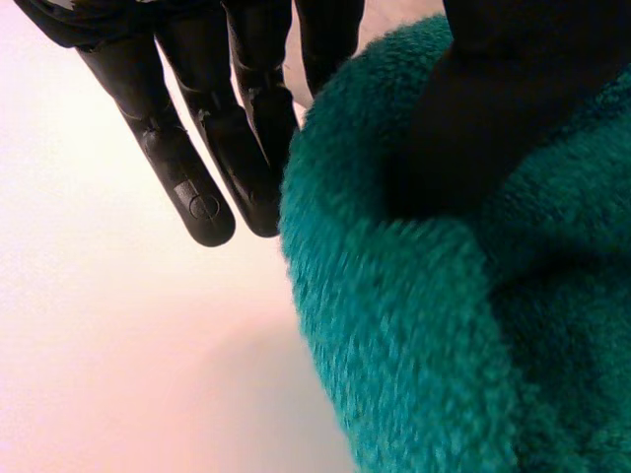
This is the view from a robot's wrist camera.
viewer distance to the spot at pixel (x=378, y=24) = 46.9 cm
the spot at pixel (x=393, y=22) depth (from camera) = 46.2 cm
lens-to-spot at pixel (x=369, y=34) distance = 47.7 cm
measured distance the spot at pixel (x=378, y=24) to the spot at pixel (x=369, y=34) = 1.6 cm
